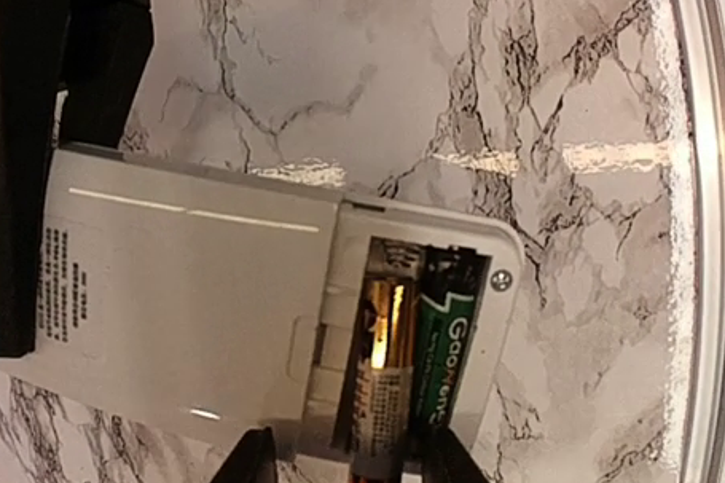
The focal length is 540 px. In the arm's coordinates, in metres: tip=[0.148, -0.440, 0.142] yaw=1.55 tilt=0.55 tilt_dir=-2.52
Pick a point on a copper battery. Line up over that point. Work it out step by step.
Copper battery: pixel (384, 365)
Going straight down, the gripper lands at: (348, 453)
Gap right in the image: about 0.007 m
Gap up in the image: about 0.020 m
Image right, in the arm's axes = (cos(yaw), sin(yaw)) = (cos(1.55), sin(1.55)) = (0.021, 1.000)
Image up, in the arm's axes = (-sin(yaw), cos(yaw)) = (-1.000, 0.021)
Move = gap right * image right + gap up * image up = 0.007 * (0.021, 1.000) + 0.020 * (-1.000, 0.021) = (-0.020, 0.007) m
Goal = tip + move = (0.148, -0.440) + (-0.020, 0.007) = (0.128, -0.433) m
Distance to move = sqrt((-0.020)^2 + 0.007^2) = 0.021 m
Lined up before moving (within 0.02 m)? 0.021 >= 0.02, so no
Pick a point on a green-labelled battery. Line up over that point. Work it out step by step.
Green-labelled battery: pixel (451, 282)
Going straight down, the gripper lands at: (348, 453)
Gap right in the image: about 0.017 m
Gap up in the image: about 0.034 m
Image right, in the arm's axes = (cos(yaw), sin(yaw)) = (cos(1.55), sin(1.55)) = (0.021, 1.000)
Image up, in the arm's axes = (-sin(yaw), cos(yaw)) = (-1.000, 0.021)
Move = gap right * image right + gap up * image up = 0.017 * (0.021, 1.000) + 0.034 * (-1.000, 0.021) = (-0.034, 0.018) m
Goal = tip + move = (0.148, -0.440) + (-0.034, 0.018) = (0.114, -0.422) m
Distance to move = sqrt((-0.034)^2 + 0.018^2) = 0.038 m
Lined up before moving (within 0.02 m)? 0.038 >= 0.02, so no
